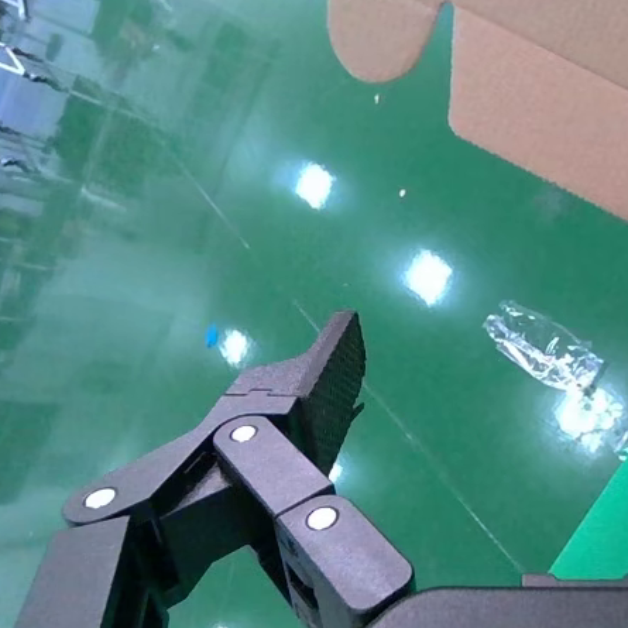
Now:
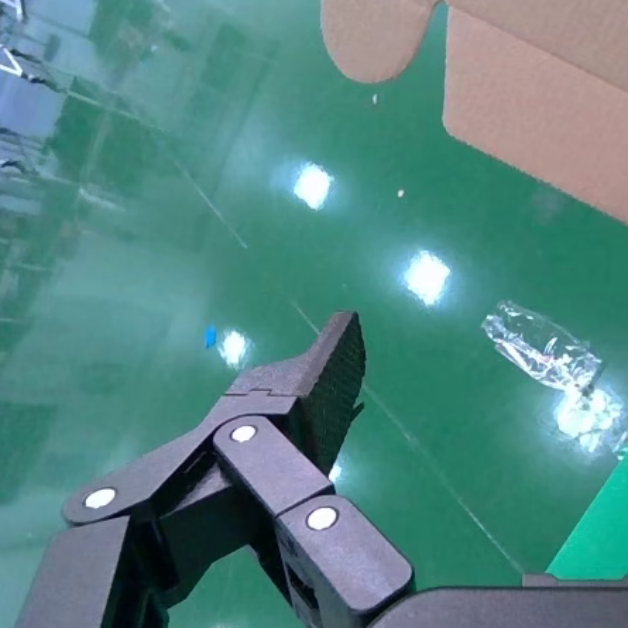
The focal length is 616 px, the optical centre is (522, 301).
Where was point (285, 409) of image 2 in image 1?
on the gripper
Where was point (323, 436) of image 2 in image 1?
on the gripper
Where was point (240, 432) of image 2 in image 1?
on the gripper
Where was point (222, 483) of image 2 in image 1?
on the gripper
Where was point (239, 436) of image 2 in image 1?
on the gripper
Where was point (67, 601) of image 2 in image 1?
on the gripper
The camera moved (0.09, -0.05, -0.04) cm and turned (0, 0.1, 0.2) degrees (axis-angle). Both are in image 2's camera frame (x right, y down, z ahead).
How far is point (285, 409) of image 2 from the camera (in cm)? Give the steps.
Same point in image 1: it moves with the camera, so can't triangulate
Depth ≈ 11.3 cm
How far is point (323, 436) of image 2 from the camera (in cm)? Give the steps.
Same point in image 1: it moves with the camera, so can't triangulate
Depth ≈ 12.8 cm
